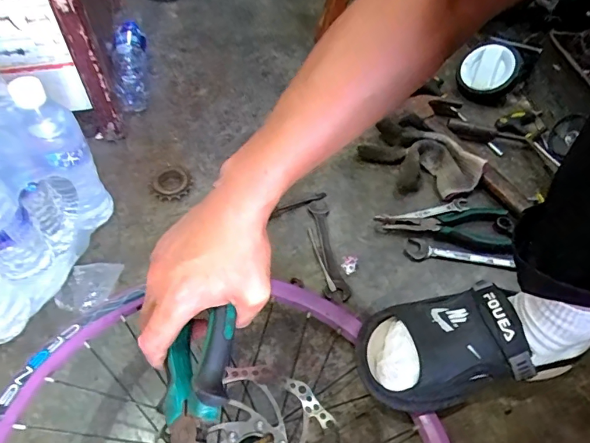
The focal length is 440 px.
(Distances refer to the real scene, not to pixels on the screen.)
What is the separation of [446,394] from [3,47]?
2.346ft

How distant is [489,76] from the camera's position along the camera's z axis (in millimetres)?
793

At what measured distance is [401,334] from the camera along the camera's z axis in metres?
0.476

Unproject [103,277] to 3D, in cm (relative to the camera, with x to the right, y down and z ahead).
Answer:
(-23.7, 7.0, 54.4)

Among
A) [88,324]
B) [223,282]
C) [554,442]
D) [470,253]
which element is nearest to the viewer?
[223,282]

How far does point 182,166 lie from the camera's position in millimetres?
682

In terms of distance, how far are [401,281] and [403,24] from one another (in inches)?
13.95

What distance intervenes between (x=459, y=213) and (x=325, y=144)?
37.2cm

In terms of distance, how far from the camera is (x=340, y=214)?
650 millimetres

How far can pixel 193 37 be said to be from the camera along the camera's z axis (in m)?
0.864

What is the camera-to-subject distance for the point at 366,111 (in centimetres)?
34.5

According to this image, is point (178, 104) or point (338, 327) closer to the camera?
point (338, 327)

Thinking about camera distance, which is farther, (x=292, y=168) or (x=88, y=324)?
(x=88, y=324)

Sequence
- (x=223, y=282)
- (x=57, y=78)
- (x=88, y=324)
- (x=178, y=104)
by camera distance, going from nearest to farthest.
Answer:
1. (x=223, y=282)
2. (x=88, y=324)
3. (x=57, y=78)
4. (x=178, y=104)

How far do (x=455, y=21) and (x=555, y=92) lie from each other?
1.749ft

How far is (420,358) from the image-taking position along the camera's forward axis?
0.441 metres

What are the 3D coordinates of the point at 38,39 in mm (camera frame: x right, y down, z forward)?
(-363, -256, 619)

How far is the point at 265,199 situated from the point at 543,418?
40.4cm

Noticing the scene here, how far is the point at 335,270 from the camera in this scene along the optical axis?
1.910ft

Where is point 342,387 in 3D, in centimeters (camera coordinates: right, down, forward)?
(5.4, 18.9, 49.9)

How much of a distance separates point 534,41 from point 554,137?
0.317m

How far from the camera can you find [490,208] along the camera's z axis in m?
0.640

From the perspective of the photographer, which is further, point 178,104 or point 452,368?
point 178,104
